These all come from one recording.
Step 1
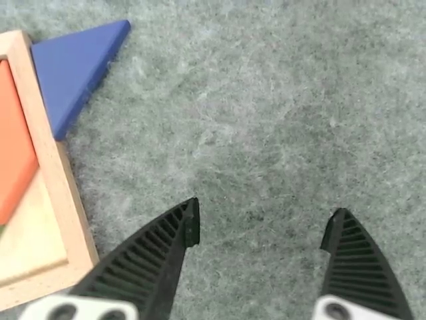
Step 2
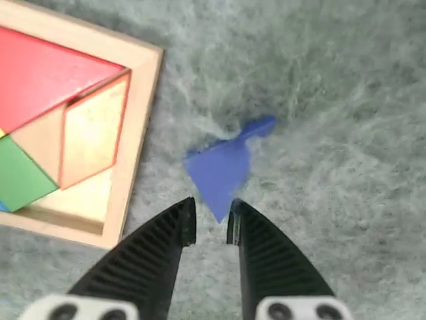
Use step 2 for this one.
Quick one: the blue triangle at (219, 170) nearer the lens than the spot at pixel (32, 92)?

No

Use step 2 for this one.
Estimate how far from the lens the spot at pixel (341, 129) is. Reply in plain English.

15.0 cm, roughly.

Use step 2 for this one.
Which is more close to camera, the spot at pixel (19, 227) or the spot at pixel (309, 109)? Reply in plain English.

The nearer one is the spot at pixel (309, 109).

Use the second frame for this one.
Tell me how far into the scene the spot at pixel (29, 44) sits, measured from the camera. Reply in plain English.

Its depth is about 12.4 cm.

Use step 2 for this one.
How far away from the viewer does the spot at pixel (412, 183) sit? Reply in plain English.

The depth is 16.4 cm.

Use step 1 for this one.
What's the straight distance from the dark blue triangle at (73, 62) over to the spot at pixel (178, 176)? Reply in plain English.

Just about 7.6 cm.

